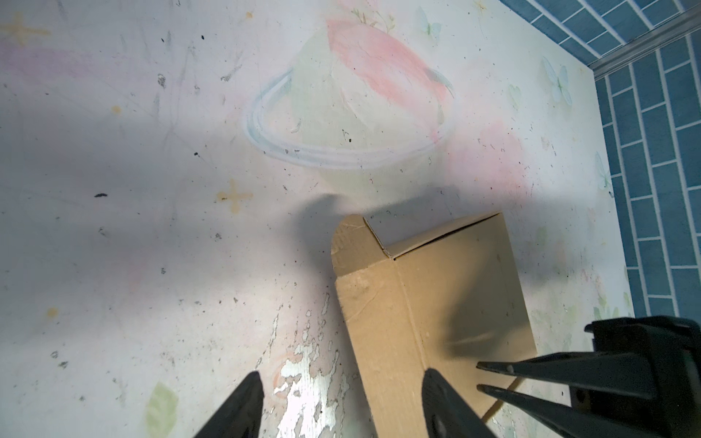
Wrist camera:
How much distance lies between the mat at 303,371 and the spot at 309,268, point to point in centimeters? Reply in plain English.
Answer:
They're about 7.4 cm apart.
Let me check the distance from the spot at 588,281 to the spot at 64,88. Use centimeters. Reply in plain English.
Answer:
Straight line: 71.2 cm.
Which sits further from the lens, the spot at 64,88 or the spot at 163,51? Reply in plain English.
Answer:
My answer is the spot at 163,51.
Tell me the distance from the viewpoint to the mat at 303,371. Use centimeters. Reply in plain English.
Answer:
The mat at 303,371 sits about 19.2 cm away.
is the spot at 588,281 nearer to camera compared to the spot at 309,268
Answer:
No.
